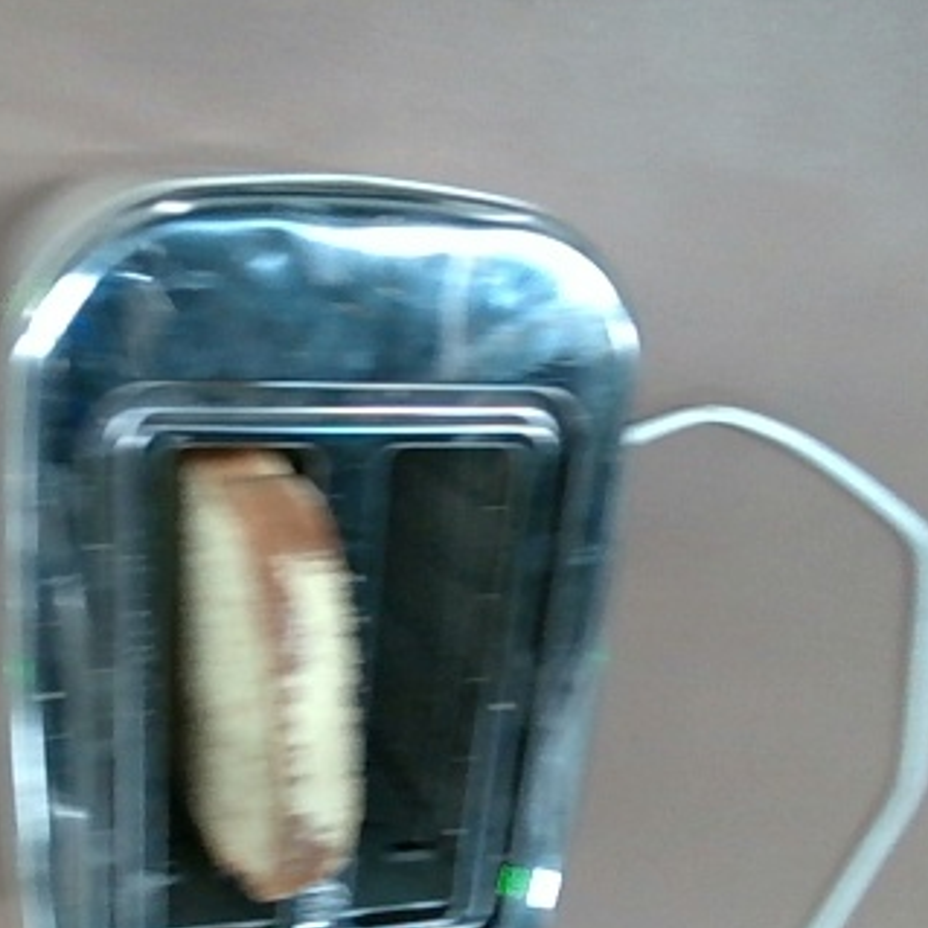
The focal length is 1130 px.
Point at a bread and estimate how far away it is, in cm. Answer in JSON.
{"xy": [269, 612], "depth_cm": 25.1}
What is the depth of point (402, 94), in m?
0.410
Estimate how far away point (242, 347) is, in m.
0.249
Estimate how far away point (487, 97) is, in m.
0.418
